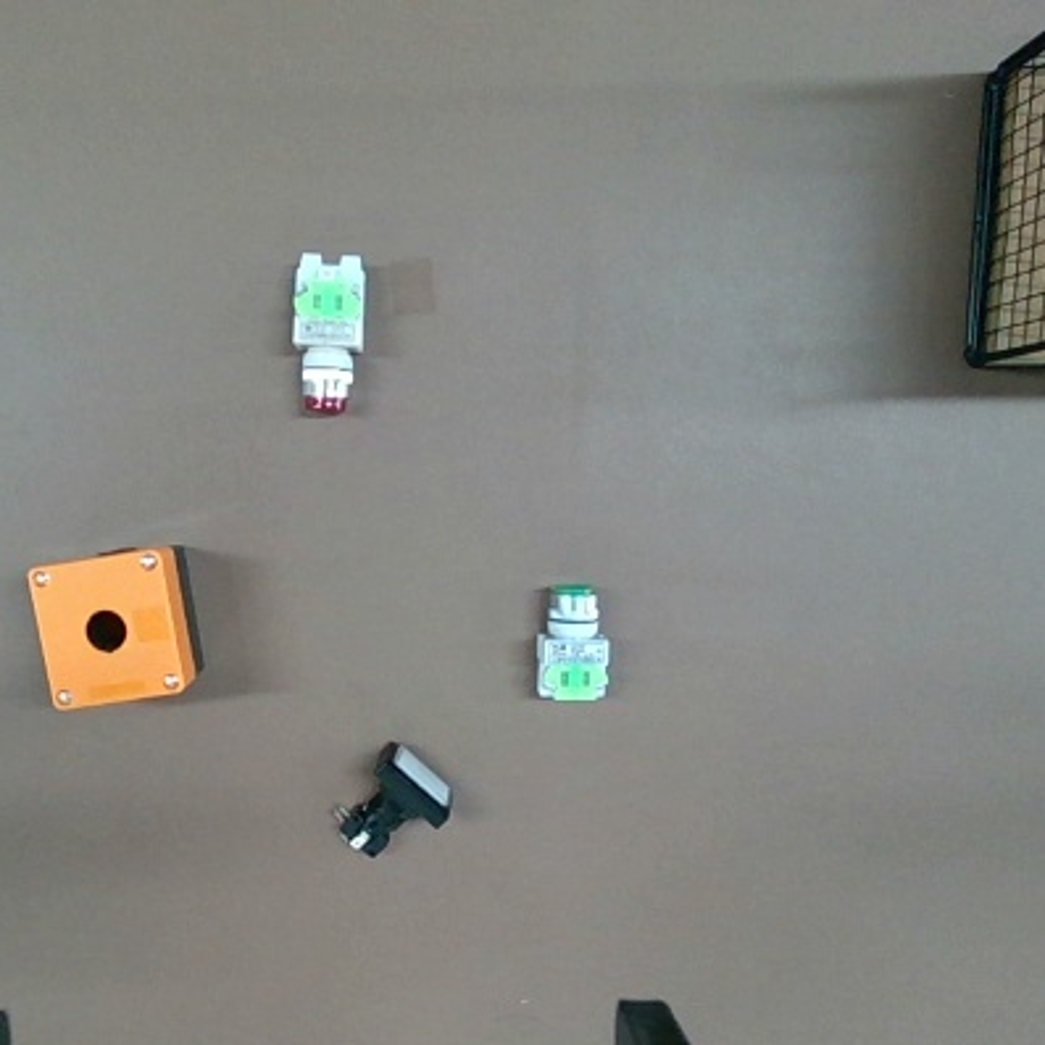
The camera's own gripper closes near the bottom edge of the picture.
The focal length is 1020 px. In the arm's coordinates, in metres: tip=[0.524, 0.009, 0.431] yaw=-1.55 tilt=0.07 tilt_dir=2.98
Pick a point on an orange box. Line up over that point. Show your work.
Orange box: at (117, 611)
Going straight down, the gripper lands at: (377, 631)
Gap right in the picture ≈ -0.134 m
Gap up in the picture ≈ 0.021 m
Picture right, in the arm's axes = (cos(yaw), sin(yaw)) = (cos(-1.55), sin(-1.55)) = (0.021, -1.000)
Picture up, in the arm's axes = (-sin(yaw), cos(yaw)) = (1.000, 0.021)
Move = gap right × picture right + gap up × picture up = -0.134 × (0.021, -1.000) + 0.021 × (1.000, 0.021) = (0.018, 0.134) m
Goal = tip + move = (0.524, 0.009) + (0.018, 0.134) = (0.542, 0.143) m
Length of the move = √(0.018² + 0.134²) = 0.135 m
Lined up to begin with (within 0.02 m)? 0.135 ≥ 0.02, so no
